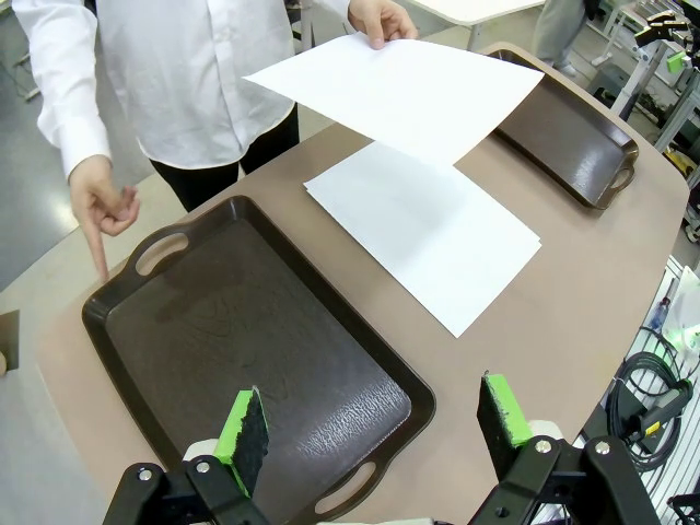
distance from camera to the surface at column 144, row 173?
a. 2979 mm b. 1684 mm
b
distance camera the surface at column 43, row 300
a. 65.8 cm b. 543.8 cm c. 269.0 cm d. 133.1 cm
d
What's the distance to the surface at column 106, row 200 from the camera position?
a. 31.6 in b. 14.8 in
b
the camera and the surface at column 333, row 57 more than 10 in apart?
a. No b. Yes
b
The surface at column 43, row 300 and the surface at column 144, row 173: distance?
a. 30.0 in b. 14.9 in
a
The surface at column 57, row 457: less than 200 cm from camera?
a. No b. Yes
b
